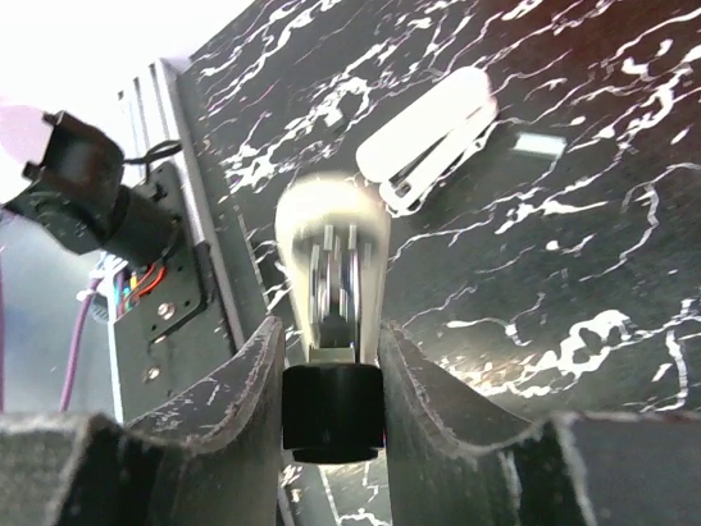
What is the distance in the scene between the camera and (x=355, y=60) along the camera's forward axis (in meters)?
0.464

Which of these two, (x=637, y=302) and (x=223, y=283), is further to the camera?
(x=223, y=283)

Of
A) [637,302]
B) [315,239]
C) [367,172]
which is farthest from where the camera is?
[367,172]

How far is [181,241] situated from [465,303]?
27.7 cm

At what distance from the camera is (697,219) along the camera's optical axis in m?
0.273

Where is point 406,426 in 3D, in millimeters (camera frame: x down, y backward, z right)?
(24, -73, 8)

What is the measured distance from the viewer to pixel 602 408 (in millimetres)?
258

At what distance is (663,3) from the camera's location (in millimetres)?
335

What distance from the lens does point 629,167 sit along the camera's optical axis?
302mm

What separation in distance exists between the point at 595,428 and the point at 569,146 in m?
0.330

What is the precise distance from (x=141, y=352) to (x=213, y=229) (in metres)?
0.128

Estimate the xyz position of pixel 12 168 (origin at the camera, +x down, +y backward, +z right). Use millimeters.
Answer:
(-65, -336, -231)

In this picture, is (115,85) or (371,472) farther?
(115,85)

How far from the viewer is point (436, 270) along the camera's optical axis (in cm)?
33.7

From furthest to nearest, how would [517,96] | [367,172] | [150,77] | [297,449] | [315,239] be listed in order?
[150,77], [517,96], [367,172], [315,239], [297,449]

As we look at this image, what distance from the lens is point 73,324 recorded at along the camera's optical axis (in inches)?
20.15

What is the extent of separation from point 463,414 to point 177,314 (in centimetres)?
38.8

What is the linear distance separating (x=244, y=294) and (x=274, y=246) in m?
0.048

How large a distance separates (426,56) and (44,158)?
0.307m

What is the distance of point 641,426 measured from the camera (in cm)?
3.4

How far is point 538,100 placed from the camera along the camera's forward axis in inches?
13.84

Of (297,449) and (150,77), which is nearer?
(297,449)

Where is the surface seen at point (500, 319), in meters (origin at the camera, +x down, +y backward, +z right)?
(0.034, -0.303, 0.090)
